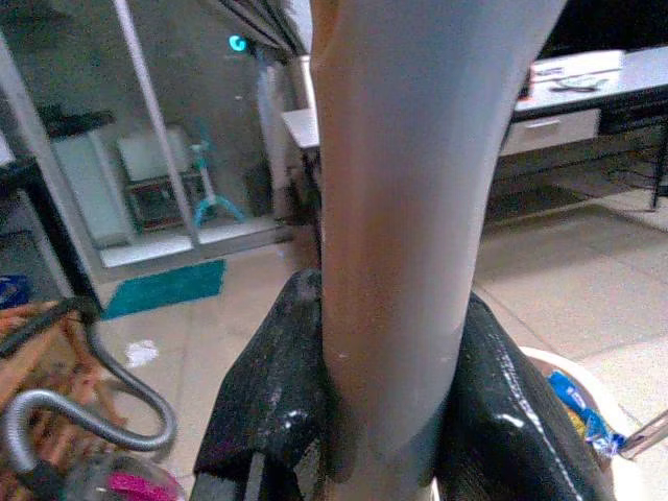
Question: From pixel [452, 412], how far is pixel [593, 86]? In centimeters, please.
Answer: ~114.4 centimeters

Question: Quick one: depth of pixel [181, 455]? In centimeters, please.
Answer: 101.1 centimeters, roughly.

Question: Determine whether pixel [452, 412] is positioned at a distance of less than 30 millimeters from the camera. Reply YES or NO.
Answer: NO

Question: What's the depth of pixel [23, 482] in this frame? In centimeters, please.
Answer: About 65.1 centimeters from the camera.

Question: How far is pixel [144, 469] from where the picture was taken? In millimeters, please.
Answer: Somewhere near 780 millimeters.

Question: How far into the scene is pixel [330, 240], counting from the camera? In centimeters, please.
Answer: About 5.6 centimeters from the camera.

